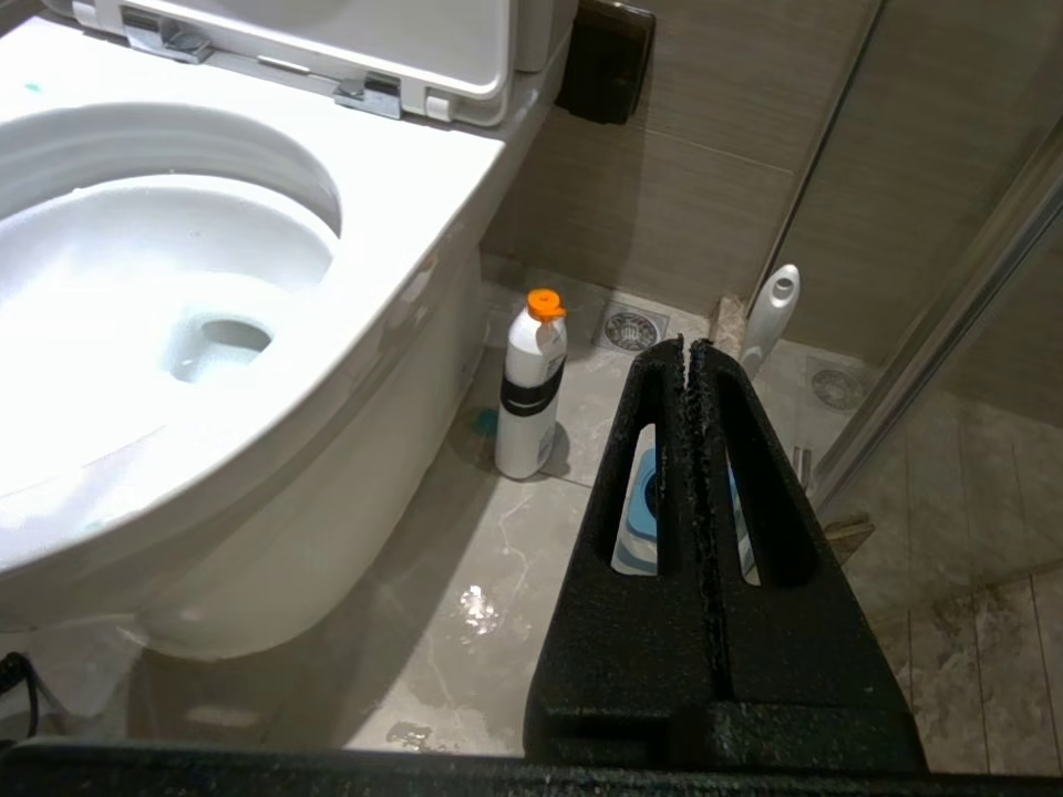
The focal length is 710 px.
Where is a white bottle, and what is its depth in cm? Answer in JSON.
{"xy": [529, 389], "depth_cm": 75.5}
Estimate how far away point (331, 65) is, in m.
0.580
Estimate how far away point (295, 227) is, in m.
0.614
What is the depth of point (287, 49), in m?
0.576
